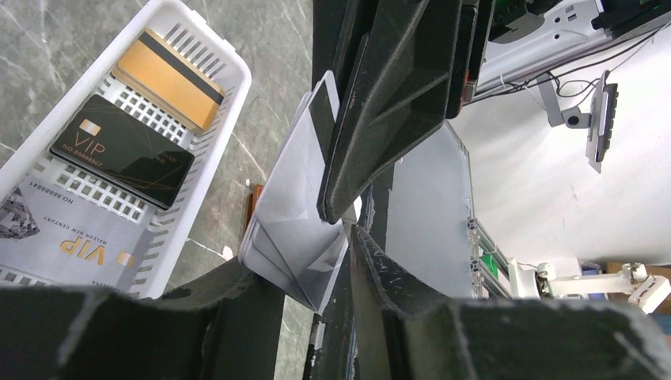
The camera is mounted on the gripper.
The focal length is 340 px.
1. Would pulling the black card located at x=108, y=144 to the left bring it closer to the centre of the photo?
no
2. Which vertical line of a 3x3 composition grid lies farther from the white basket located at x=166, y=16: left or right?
right
